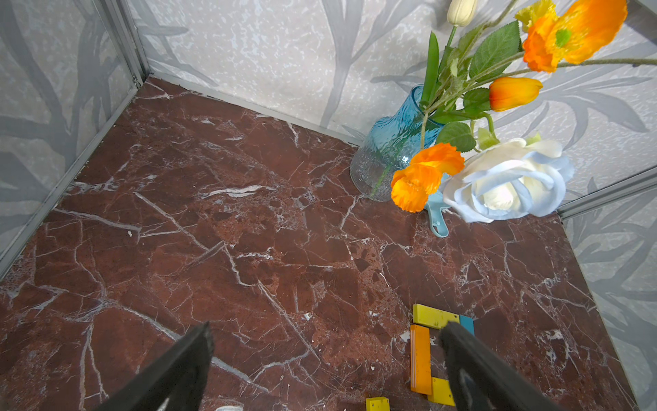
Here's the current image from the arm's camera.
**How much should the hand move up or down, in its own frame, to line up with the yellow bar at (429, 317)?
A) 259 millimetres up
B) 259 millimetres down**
B

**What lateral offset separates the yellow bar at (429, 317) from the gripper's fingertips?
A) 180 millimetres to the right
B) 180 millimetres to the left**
A

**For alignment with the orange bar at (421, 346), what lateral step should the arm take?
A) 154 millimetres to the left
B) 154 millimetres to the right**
B

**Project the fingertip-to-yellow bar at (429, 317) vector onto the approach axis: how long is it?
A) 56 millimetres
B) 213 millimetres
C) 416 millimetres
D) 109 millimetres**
B

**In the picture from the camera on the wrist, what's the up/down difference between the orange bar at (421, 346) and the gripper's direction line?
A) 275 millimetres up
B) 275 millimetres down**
B

